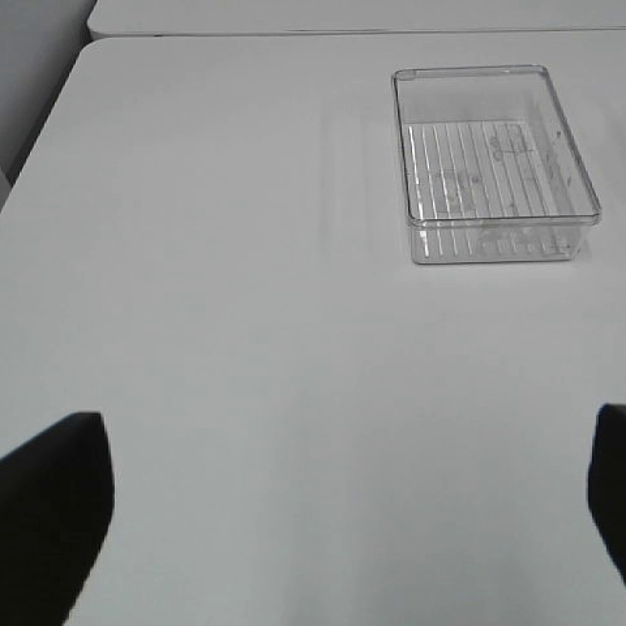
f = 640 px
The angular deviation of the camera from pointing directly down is 38 degrees.
